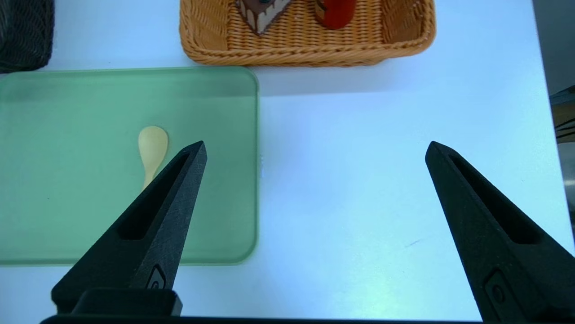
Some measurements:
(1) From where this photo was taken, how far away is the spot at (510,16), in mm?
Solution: 427 millimetres.
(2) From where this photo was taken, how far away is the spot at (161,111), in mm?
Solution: 409 millimetres.
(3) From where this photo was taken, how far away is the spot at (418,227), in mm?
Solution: 377 millimetres.
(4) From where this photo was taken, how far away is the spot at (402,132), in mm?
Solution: 400 millimetres.
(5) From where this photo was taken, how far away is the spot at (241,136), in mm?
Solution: 401 millimetres.
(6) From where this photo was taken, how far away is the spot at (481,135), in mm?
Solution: 396 millimetres.
